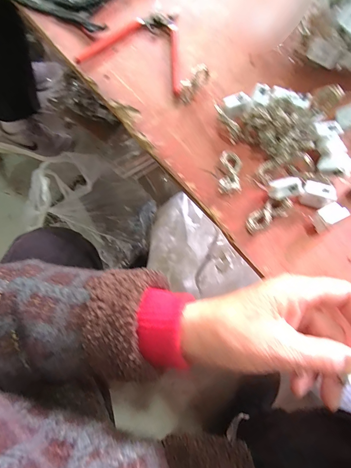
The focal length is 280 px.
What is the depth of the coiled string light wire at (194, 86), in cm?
31.5
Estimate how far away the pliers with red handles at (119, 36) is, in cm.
34.2
